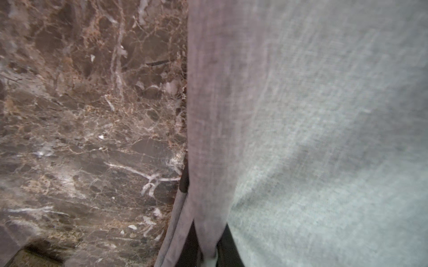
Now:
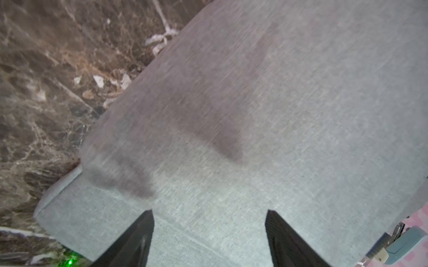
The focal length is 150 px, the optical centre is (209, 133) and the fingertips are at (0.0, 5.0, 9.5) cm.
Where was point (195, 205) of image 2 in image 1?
out of view
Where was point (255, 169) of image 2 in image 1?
out of view
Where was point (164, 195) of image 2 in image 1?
out of view
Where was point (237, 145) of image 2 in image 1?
out of view
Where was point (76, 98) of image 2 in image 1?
[128, 240]
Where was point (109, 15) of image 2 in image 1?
[111, 195]
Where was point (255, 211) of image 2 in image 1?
out of view
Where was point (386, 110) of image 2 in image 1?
out of view
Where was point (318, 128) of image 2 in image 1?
out of view
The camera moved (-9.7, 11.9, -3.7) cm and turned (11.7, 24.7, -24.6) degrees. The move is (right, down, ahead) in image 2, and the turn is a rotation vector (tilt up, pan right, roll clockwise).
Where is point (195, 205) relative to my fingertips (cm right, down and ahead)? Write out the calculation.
In image 1: out of view, so can't triangulate
Estimated depth ≈ 12.0 cm
Right of the camera ≈ -1.1 cm
Down from the camera ≈ 5.5 cm
From the fingertips = (right, down, depth) - fingertips = (-1.1, 5.5, 12.0) - (0.0, 5.0, 9.5) = (-1.1, 0.5, 2.5) cm
Between the fingers? no
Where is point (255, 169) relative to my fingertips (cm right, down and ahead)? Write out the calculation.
In image 1: out of view, so can't triangulate
Estimated depth ≈ 12.4 cm
Right of the camera ≈ 3.8 cm
Down from the camera ≈ 2.8 cm
From the fingertips = (right, down, depth) - fingertips = (3.8, 2.8, 12.4) - (0.0, 5.0, 9.5) = (3.8, -2.2, 2.9) cm
Between the fingers? no
